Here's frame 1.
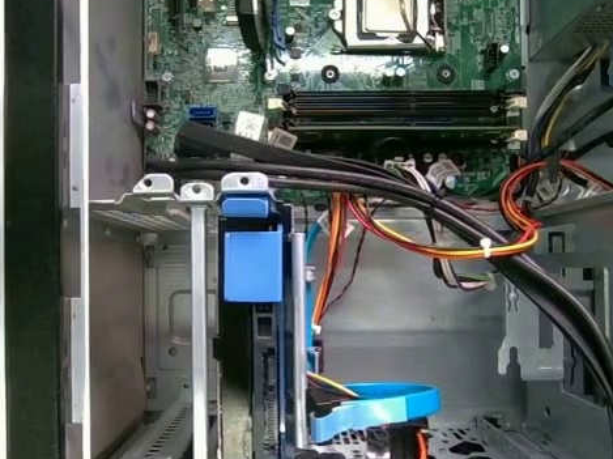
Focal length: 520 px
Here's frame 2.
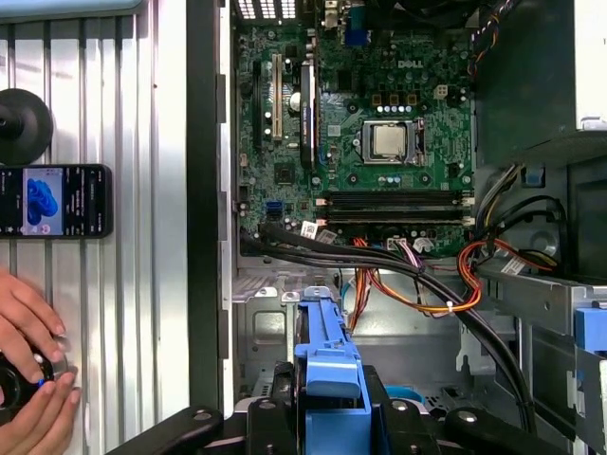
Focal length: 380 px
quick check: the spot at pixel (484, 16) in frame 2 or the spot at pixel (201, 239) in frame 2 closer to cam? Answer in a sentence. The spot at pixel (201, 239) in frame 2 is the nearer one.
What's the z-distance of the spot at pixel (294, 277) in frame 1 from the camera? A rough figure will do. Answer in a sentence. The depth is 8 inches.
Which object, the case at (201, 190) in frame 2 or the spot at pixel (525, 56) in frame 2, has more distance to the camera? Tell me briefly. the spot at pixel (525, 56) in frame 2
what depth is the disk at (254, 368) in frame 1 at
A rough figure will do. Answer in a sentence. That's 8 inches.
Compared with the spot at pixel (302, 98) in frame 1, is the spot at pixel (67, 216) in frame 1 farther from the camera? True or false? False.
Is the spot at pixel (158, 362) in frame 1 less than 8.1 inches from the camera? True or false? False.
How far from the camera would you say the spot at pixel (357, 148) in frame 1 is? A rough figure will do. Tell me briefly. About 13 inches from the camera.
